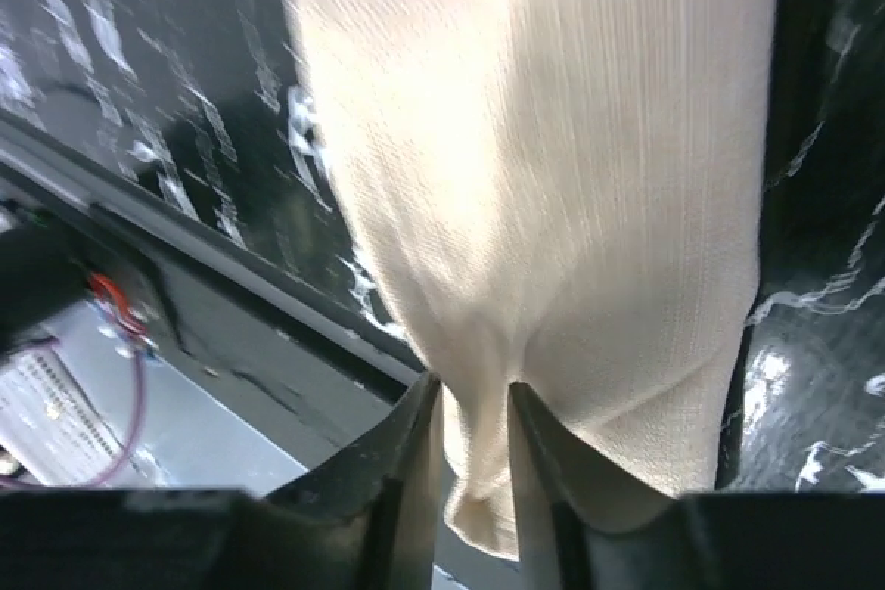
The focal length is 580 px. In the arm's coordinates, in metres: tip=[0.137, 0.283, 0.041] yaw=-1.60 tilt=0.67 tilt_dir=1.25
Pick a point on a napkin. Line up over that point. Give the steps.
Napkin: at (546, 177)
Going straight down, the gripper lands at: (471, 391)
Offset right in the image: about 0.010 m
Offset up in the image: about 0.057 m
Image right, in the arm's axes = (cos(yaw), sin(yaw)) = (cos(-1.60), sin(-1.60)) = (-0.029, -1.000)
Image up, in the arm's axes = (-sin(yaw), cos(yaw)) = (1.000, -0.029)
Move = offset right * image right + offset up * image up = 0.010 * (-0.029, -1.000) + 0.057 * (1.000, -0.029) = (0.057, -0.012) m
Goal = tip + move = (0.137, 0.283) + (0.057, -0.012) = (0.194, 0.271) m
Distance to move = sqrt(0.057^2 + (-0.012)^2) = 0.058 m
Already lined up (within 0.02 m)? 0.058 >= 0.02, so no
